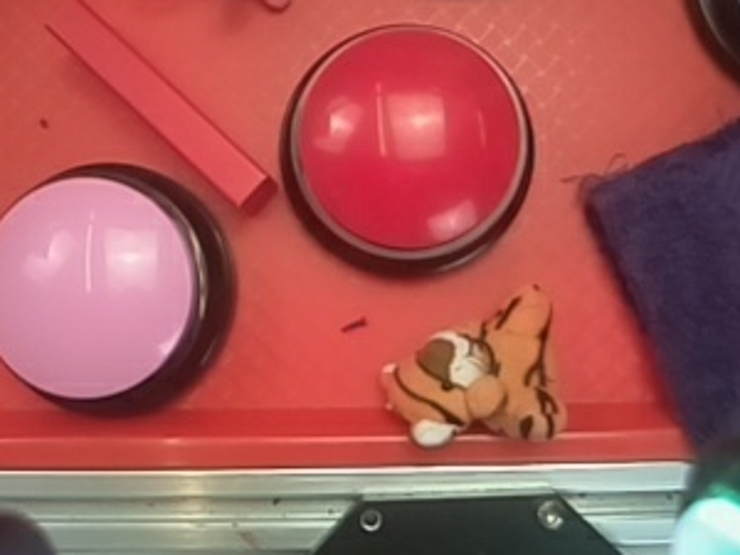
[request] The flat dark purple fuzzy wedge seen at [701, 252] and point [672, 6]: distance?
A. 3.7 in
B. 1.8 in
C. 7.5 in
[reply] A. 3.7 in
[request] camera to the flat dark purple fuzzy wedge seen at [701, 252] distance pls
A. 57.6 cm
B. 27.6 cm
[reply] B. 27.6 cm
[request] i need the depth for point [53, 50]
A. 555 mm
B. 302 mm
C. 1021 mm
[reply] B. 302 mm
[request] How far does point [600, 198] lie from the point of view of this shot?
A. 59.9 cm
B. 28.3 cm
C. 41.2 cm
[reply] B. 28.3 cm
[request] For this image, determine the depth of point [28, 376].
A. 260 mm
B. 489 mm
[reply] A. 260 mm
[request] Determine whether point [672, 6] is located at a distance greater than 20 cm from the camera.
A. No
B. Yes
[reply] B. Yes
